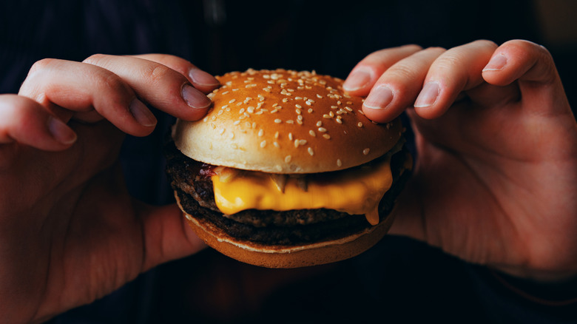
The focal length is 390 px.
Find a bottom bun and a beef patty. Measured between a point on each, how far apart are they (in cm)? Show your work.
Bottom bun: at (287, 251), depth ≈ 17.2 cm
Beef patty: at (271, 220), depth ≈ 17.3 cm
Difference across the image ≈ 1.6 cm
Depth difference = 17.3 − 17.2 = 0.1 cm
Total distance = √(difference across the image² + depth difference²) = √(1.6² + 0.1²) = 1.6 cm
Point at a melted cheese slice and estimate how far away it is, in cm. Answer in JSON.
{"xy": [315, 197], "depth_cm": 16.7}
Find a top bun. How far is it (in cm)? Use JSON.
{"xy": [283, 125], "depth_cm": 16.0}
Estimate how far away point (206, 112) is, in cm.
17.2
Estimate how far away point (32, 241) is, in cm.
17.0
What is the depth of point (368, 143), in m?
0.169
